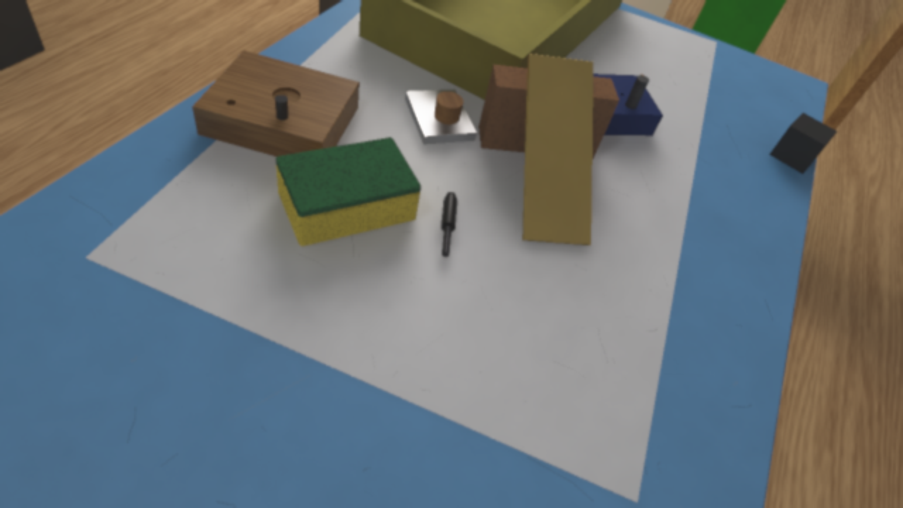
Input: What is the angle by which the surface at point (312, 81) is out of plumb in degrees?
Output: 90°
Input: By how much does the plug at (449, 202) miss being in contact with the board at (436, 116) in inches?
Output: 2.9 inches
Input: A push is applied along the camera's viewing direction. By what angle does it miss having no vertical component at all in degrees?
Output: 49°
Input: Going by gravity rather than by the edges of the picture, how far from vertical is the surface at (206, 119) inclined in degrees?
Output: 1°
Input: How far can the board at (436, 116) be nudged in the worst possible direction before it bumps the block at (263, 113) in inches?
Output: 1.9 inches
